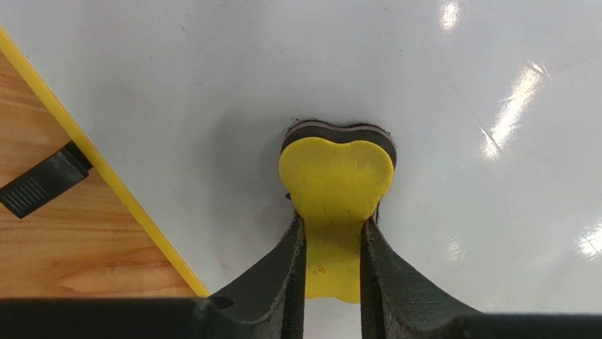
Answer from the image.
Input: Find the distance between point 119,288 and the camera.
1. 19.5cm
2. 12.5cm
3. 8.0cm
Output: 1
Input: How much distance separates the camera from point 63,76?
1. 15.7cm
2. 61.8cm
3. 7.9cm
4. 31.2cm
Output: 1
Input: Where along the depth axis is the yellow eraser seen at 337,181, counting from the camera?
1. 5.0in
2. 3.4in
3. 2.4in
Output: 1
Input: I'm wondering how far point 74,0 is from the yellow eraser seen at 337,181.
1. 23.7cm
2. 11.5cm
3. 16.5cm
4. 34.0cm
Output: 2
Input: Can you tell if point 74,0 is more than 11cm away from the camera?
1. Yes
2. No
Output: 1
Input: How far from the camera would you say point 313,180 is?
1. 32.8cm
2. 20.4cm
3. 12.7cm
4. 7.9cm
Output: 3
